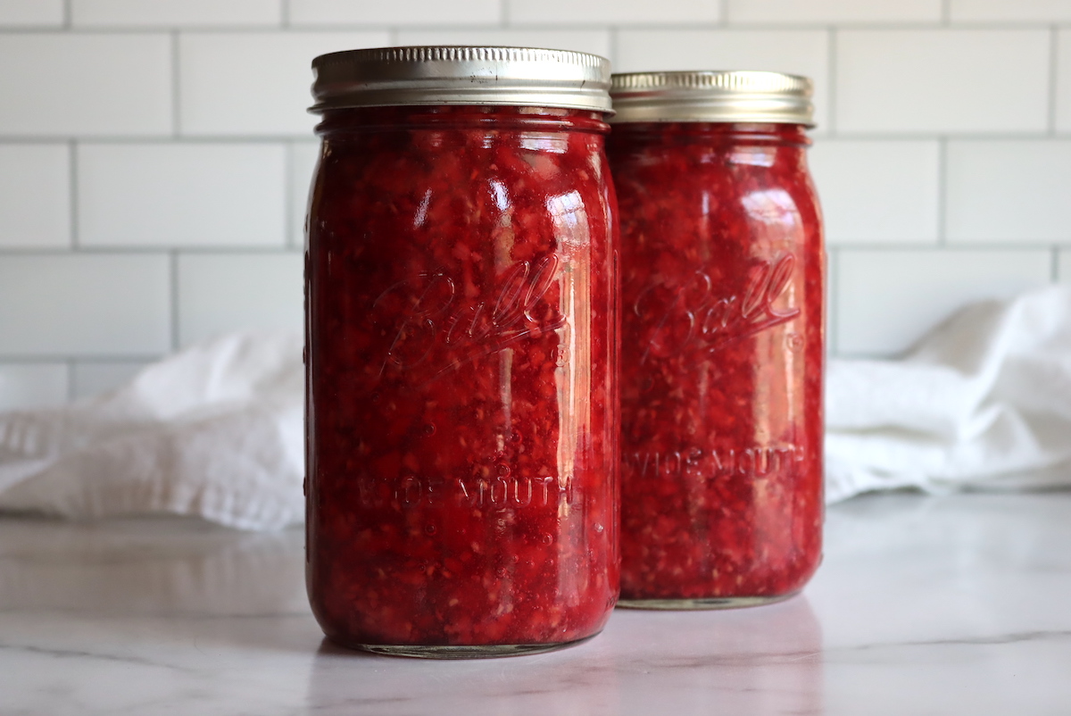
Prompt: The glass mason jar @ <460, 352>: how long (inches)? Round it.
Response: 7 inches

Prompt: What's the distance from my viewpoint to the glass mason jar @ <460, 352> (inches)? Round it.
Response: 21 inches

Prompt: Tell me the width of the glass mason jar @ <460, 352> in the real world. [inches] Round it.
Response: 3 inches

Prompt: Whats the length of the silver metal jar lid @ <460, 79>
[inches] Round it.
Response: 3 inches

